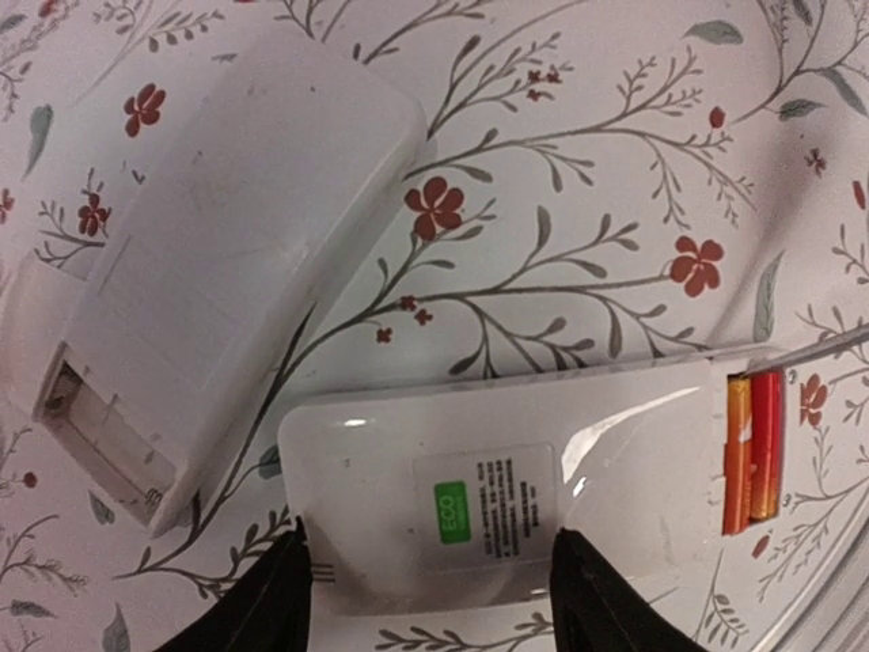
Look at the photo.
Gripper needs to go left or right to reach the remote @ (x=515, y=497)? right
For the gripper to line up with the remote @ (x=515, y=497), what vertical move in the tool frame is needed? Say it as you would aloud. one centimetre up
